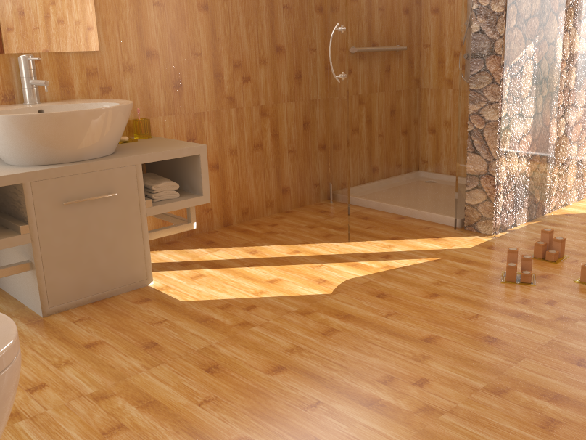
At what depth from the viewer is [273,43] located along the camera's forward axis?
3.67 m

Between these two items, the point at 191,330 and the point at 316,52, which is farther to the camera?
the point at 316,52

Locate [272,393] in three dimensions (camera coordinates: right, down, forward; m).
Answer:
(-0.06, 0.52, 1.91)

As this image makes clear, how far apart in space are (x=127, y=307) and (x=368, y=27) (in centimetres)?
252

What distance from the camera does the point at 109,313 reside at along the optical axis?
8.35 feet

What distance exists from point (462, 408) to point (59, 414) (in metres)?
1.14

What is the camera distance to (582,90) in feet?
12.0

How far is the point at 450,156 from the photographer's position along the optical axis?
15.0 feet

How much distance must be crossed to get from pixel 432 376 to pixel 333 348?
361 mm

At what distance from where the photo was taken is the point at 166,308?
257cm

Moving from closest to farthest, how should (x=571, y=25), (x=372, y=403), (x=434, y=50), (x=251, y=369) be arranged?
(x=372, y=403) → (x=251, y=369) → (x=571, y=25) → (x=434, y=50)

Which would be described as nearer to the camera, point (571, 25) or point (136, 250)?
point (136, 250)

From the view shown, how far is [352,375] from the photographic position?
6.55 ft

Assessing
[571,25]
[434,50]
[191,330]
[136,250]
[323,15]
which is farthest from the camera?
[434,50]

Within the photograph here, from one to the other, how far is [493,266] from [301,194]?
1474mm

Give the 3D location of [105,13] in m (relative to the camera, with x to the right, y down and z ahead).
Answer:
(-0.86, -0.95, 2.99)

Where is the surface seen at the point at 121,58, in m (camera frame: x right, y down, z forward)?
(-0.81, -0.76, 3.08)

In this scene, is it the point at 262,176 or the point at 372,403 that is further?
the point at 262,176

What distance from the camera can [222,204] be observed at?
3631 mm

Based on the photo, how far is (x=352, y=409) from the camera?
1813mm

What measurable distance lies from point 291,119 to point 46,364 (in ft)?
7.13

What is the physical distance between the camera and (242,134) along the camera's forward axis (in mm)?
3642

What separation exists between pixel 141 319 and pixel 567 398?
1525mm
